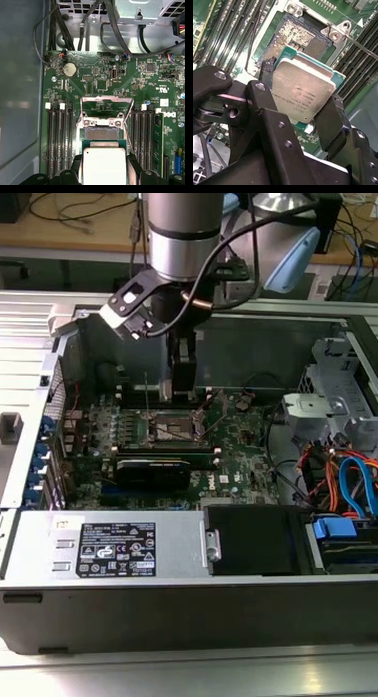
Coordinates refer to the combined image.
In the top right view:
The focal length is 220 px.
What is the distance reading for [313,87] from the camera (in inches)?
5.75

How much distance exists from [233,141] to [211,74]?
34 millimetres

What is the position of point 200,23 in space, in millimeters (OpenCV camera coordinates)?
(-79, -64, 206)

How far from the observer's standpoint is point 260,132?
0.086 m

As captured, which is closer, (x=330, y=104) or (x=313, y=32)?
(x=330, y=104)

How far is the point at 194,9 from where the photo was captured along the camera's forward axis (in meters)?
0.200

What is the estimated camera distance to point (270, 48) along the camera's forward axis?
21.3cm

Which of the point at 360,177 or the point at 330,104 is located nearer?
the point at 360,177

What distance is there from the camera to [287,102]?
0.499 ft

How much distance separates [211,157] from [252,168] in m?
0.258

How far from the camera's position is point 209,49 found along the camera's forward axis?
212 mm

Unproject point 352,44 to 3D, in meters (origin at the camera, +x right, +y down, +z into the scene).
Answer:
(0.063, -0.046, 0.213)

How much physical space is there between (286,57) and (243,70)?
3.65 inches

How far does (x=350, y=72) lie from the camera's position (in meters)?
0.221

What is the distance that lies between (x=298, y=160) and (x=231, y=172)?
22 mm

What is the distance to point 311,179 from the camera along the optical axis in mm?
68

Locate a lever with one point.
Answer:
(373,55)

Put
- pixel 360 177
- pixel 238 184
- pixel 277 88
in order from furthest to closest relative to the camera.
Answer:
pixel 277 88 > pixel 360 177 > pixel 238 184
